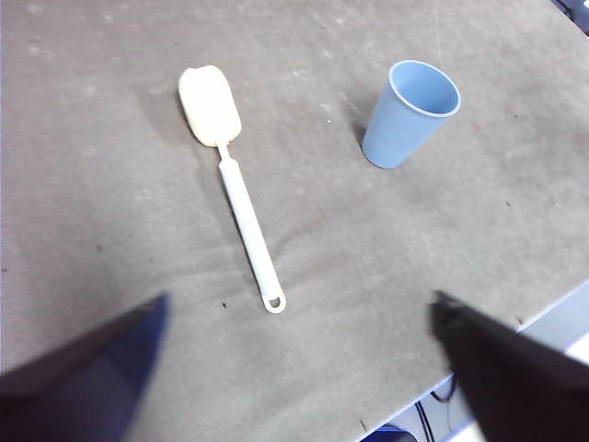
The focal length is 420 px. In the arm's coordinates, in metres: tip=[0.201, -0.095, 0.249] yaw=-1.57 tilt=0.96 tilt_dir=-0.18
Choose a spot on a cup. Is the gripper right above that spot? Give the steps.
Cup: pixel (420, 96)
Where the gripper would land: (228, 419)
Offset right in the picture ≈ 0.176 m
Offset up in the picture ≈ 0.326 m
Picture right, in the arm's axes = (cos(yaw), sin(yaw)) = (cos(-1.57), sin(-1.57)) = (0.001, -1.000)
Picture up, in the arm's axes = (-sin(yaw), cos(yaw)) = (1.000, 0.001)
Move = offset right × picture right + offset up × picture up = 0.176 × (0.001, -1.000) + 0.326 × (1.000, 0.001) = (0.326, -0.176) m
Target = tip + move = (0.201, -0.095) + (0.326, -0.176) = (0.527, -0.271) m
Distance to move = √(0.326² + (-0.176)²) = 0.370 m
Lined up (within 0.02 m)? 0.370 ≥ 0.02, so no
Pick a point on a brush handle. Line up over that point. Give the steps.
Brush handle: pixel (271, 290)
Where the gripper would land: (228, 419)
Offset right in the picture ≈ 0.028 m
Offset up in the picture ≈ 0.107 m
Picture right, in the arm's axes = (cos(yaw), sin(yaw)) = (cos(-1.57), sin(-1.57)) = (0.001, -1.000)
Picture up, in the arm's axes = (-sin(yaw), cos(yaw)) = (1.000, 0.001)
Move = offset right × picture right + offset up × picture up = 0.028 × (0.001, -1.000) + 0.107 × (1.000, 0.001) = (0.107, -0.028) m
Target = tip + move = (0.201, -0.095) + (0.107, -0.028) = (0.308, -0.123) m
Distance to move = √(0.107² + (-0.028)²) = 0.111 m
Lined up to begin with (within 0.02 m)? 0.111 ≥ 0.02, so no
